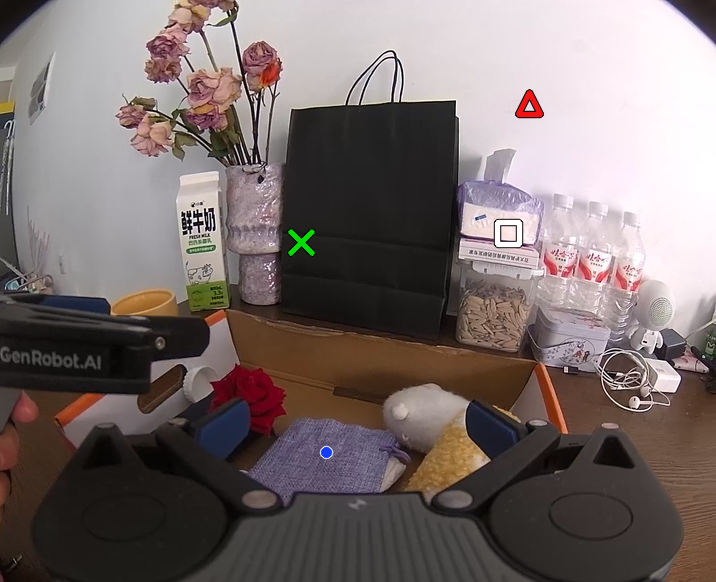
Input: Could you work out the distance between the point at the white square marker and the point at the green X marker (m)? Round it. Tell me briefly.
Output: 0.29 meters
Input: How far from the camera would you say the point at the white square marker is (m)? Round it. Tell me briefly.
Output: I'd say 0.36 meters.
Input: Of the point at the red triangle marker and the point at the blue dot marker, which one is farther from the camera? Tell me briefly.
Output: The point at the red triangle marker is further away.
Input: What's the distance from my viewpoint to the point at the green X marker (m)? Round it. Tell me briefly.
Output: That's 0.49 meters.
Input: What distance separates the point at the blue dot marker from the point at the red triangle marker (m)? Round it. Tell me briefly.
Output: About 0.54 meters.
